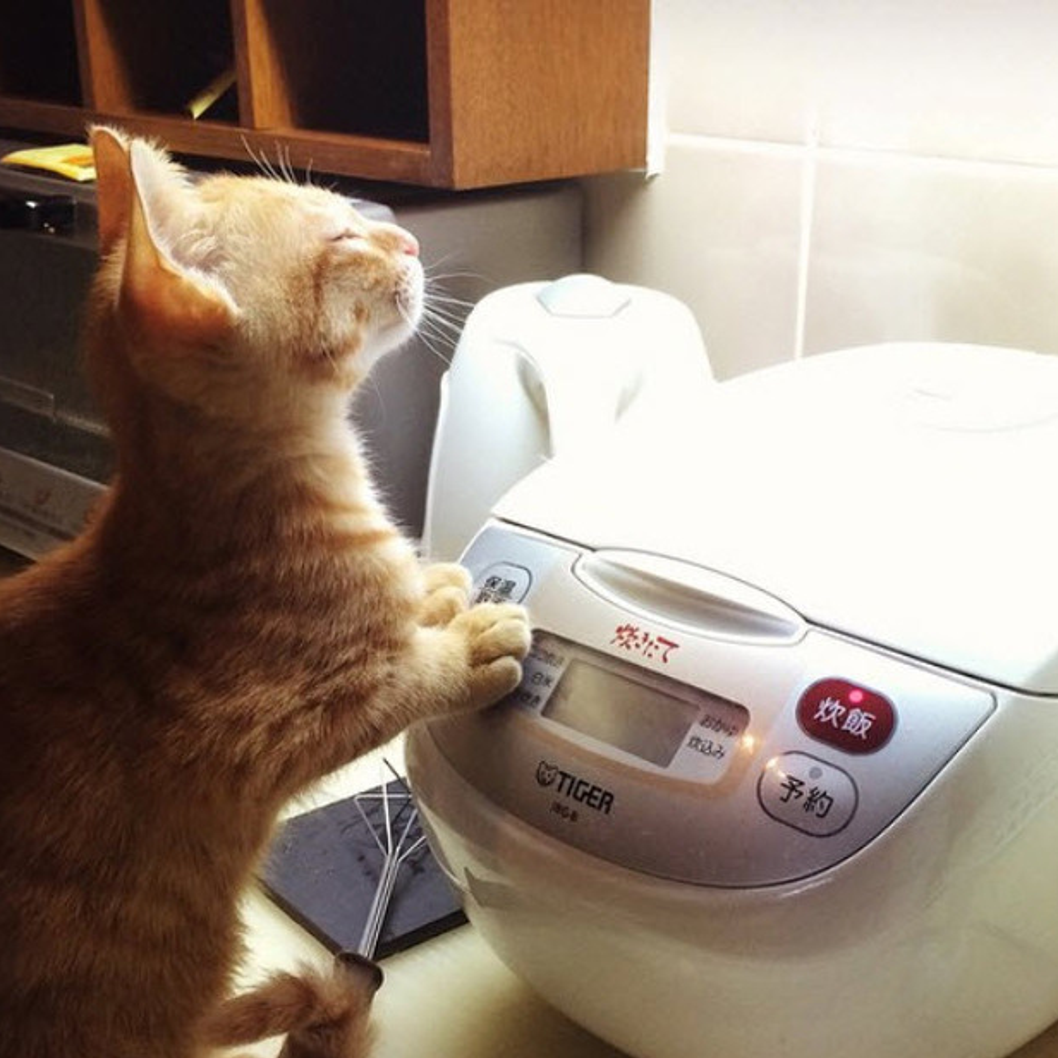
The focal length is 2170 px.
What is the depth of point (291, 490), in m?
0.791
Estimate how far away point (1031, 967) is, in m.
0.739
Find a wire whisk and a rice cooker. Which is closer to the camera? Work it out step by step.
Wire whisk: pixel (390, 847), depth ~ 93.0 cm
Rice cooker: pixel (868, 708), depth ~ 70.3 cm
Comparison: 70.3 < 93.0
Closer to the camera: rice cooker
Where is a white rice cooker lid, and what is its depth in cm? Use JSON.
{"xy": [955, 502], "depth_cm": 76.9}
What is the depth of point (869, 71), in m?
1.033
